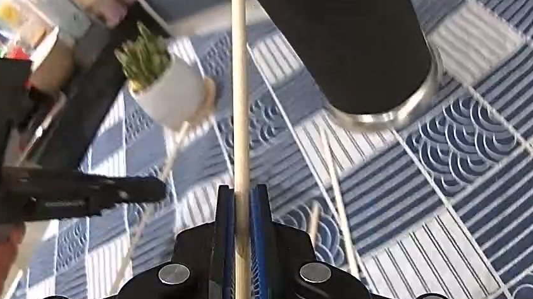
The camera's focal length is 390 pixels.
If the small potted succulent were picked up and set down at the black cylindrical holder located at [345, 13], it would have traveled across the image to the right.
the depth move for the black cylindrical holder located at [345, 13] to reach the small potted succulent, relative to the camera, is farther
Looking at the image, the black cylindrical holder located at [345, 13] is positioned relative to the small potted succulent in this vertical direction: up.
